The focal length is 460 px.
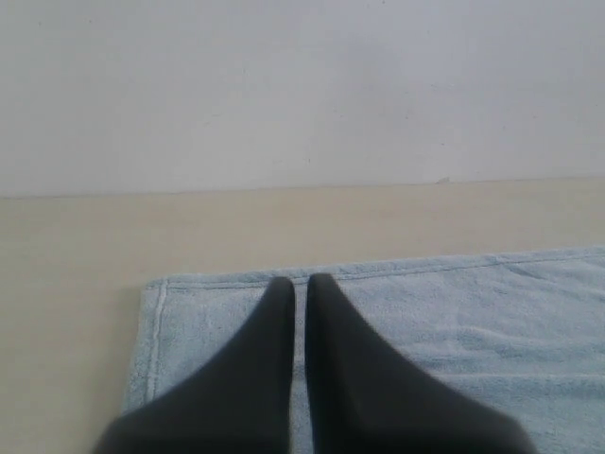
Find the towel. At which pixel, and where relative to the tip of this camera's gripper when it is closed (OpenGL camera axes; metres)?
(454, 313), offset (0.146, -0.072, -0.330)

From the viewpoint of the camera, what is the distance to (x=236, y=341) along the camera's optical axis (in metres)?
0.083

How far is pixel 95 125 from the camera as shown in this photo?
63.0cm

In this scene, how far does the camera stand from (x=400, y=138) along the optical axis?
70.9cm

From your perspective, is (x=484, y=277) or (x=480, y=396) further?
(x=484, y=277)

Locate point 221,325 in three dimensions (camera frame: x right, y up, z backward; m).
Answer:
(-0.070, -0.106, -0.412)

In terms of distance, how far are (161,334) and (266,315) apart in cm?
34.6

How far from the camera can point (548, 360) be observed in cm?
39.5

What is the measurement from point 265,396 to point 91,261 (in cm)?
51.5

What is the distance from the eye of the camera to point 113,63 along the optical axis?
0.594 meters

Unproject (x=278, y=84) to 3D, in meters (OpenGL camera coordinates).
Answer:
(-0.031, 0.166, -0.638)

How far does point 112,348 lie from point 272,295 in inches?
13.53

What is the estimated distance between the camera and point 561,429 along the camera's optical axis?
0.337 m

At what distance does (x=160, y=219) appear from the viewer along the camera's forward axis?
616mm

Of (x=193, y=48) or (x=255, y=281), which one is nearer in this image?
(x=255, y=281)

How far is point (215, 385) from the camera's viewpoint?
66 mm

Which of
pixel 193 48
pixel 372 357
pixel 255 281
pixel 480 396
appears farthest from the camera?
pixel 193 48

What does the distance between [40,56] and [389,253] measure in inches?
19.25
